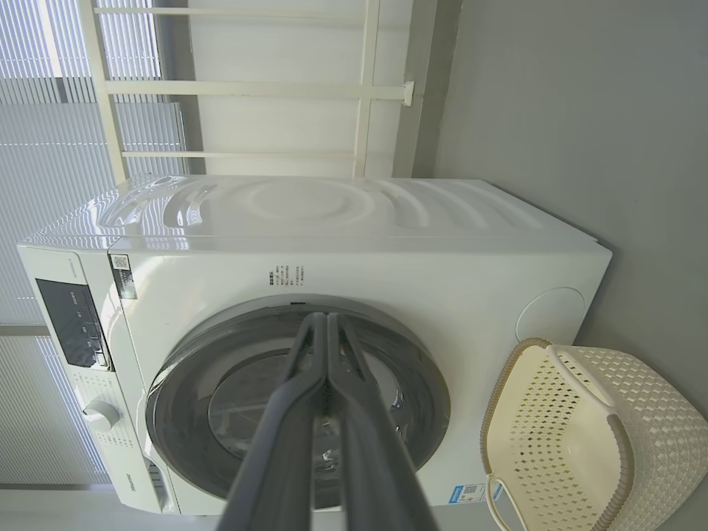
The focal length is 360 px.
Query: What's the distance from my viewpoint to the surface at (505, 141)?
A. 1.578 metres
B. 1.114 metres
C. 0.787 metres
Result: C
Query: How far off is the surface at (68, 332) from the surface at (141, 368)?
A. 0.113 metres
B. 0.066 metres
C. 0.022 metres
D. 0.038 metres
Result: A
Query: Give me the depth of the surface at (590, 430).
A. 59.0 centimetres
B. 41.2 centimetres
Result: A
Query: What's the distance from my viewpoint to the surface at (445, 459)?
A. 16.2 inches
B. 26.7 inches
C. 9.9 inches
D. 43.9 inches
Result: B
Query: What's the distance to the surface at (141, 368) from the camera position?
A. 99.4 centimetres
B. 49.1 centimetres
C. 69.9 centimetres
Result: B
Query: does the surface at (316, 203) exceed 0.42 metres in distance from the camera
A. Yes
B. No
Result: A
